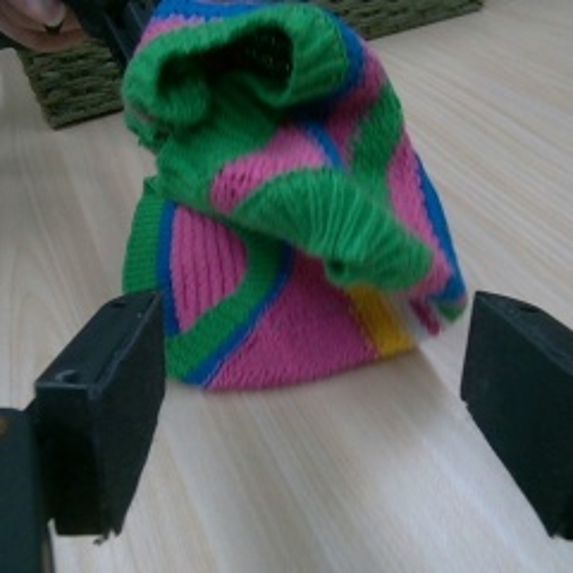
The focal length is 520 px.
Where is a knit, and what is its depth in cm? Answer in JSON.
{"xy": [259, 96], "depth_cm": 14.3}
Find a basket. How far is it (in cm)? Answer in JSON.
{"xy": [72, 77], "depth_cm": 35.5}
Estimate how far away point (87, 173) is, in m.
0.328
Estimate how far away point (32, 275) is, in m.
0.264
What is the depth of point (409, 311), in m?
0.198
